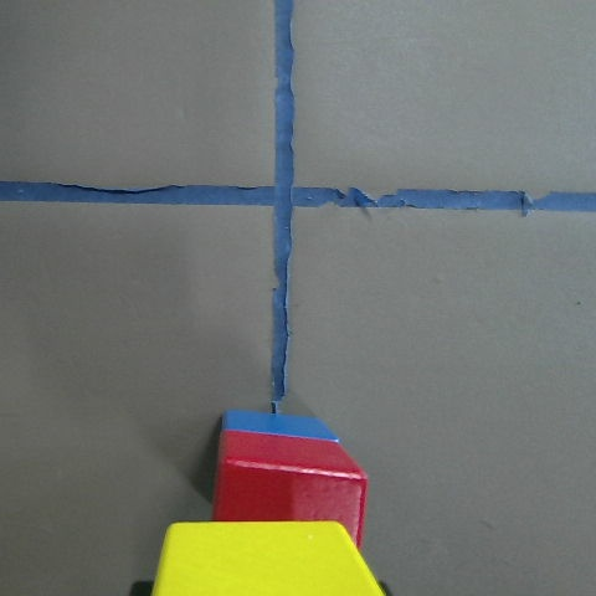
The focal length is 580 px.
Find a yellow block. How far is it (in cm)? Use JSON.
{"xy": [209, 558], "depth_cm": 14.0}
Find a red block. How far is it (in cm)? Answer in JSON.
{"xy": [275, 477], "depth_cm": 19.5}
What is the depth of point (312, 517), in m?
0.19
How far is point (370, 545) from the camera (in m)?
0.29
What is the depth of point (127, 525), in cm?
29.0
